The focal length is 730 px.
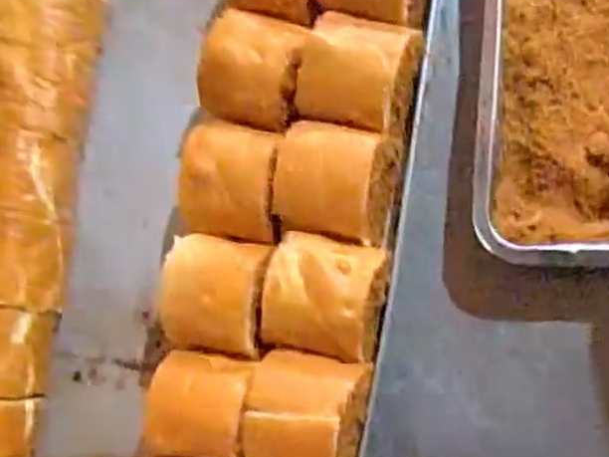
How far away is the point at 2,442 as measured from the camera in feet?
1.934

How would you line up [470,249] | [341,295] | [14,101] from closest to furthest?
[341,295]
[470,249]
[14,101]

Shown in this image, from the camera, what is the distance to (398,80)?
1.783 feet

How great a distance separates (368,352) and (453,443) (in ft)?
0.324

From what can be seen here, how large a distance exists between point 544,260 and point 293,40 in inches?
9.69

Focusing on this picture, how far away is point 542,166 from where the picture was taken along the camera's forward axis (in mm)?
526

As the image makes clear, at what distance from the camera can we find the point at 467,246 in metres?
0.569

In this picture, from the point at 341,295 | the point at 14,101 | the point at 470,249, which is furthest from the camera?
the point at 14,101

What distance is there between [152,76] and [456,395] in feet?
1.266

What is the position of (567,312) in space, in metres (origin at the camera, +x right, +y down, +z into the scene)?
(0.201, 0.063, 0.530)

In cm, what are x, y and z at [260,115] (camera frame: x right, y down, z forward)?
(-2.9, -8.2, 56.9)

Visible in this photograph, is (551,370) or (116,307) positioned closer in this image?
(551,370)

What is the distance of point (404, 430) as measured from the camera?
54.5 centimetres

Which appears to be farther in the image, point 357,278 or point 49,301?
point 49,301

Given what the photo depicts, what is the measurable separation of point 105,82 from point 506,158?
353 millimetres

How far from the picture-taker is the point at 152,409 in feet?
1.804

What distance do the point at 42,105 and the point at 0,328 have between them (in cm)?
17.8

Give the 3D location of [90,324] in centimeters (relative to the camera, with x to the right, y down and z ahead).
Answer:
(-17.5, 8.3, 64.9)

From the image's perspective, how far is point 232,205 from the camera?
572 millimetres

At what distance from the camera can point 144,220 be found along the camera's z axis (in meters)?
0.668

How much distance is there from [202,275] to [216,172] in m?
0.082

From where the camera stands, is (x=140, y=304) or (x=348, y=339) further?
(x=140, y=304)

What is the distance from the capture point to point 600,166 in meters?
0.516
